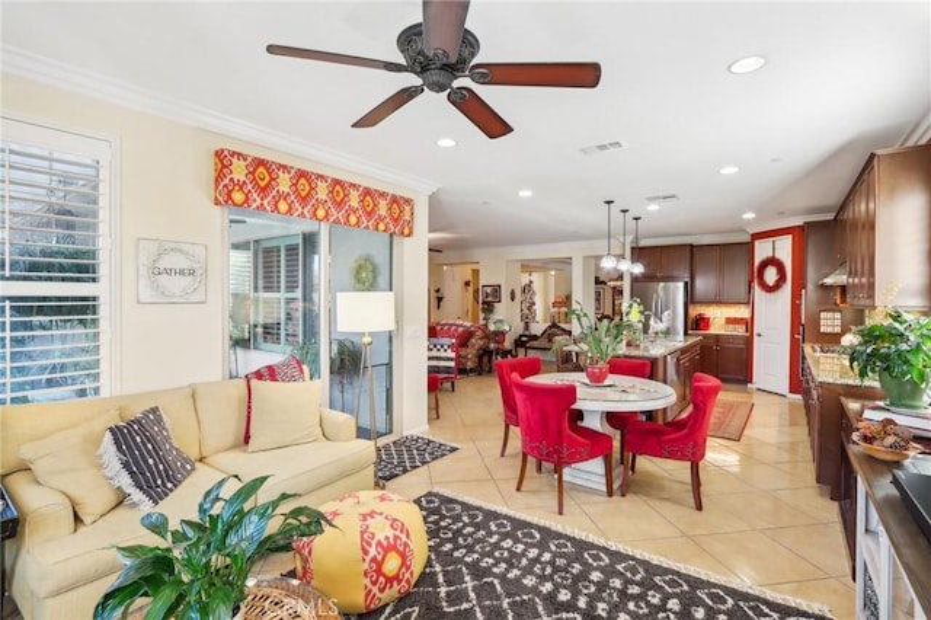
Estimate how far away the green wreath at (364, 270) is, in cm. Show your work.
Opposite edges: (364, 254), (364, 291)
Real size ≈ 35.6 cm
Apparent size = 291 - 254 = 37 px
Focal length ≈ 460 px
Depth = focal length × real size / apparent size = 460 × 35.6 / 37 = 442.6 cm
